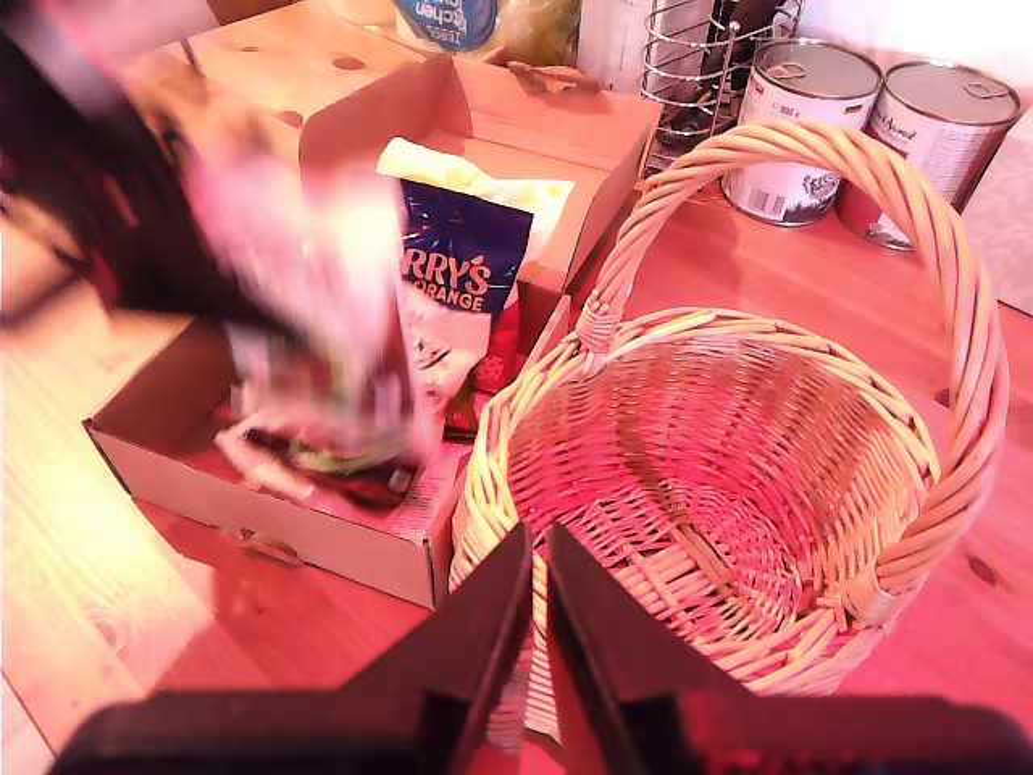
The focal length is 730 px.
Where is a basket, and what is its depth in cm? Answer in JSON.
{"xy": [710, 485], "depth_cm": 41.9}
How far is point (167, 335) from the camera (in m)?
0.509
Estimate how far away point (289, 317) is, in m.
0.319
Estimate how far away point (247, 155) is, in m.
0.332
